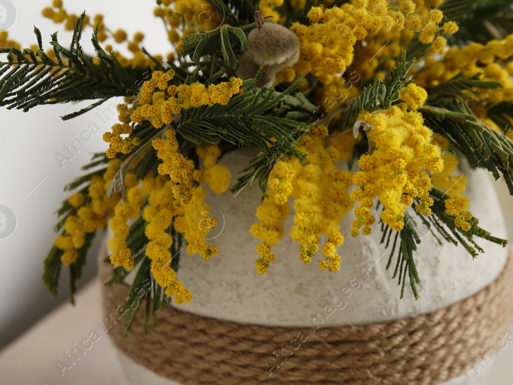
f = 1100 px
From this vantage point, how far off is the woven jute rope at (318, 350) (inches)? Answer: It's roughly 18.0 in from the lens.
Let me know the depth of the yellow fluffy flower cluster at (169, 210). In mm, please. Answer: About 438 mm from the camera.
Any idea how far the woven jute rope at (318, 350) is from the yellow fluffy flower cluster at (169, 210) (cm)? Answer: Straight line: 8.6 cm.
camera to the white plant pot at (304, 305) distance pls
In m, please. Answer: Depth: 0.452 m.
